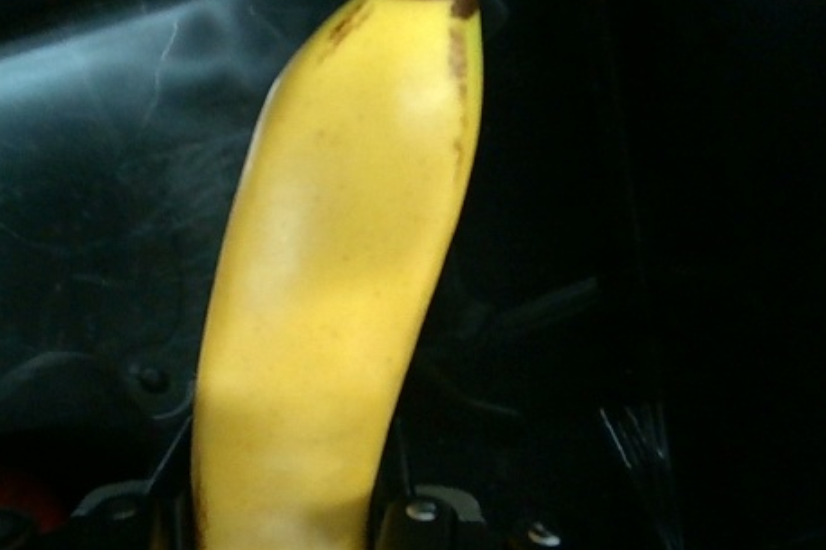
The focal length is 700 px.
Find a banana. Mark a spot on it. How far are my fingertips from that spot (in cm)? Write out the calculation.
Where the fingertips would meet: pixel (292, 479), depth ≈ 16.4 cm
Banana: pixel (330, 296), depth ≈ 11.0 cm
Ahead = object depth − fingertip depth = 11.0 − 16.4 = -5.4 cm
Right of the fingertips ≈ 1.0 cm
Down from the fingertips ≈ -4.9 cm
Straight-line distance = √(ahead² + right² + down²) = √((-5.4)² + 1.0² + (-4.9)²) = 7.4 cm
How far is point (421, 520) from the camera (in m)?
0.116
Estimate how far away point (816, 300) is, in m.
0.140
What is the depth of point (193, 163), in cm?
19.4
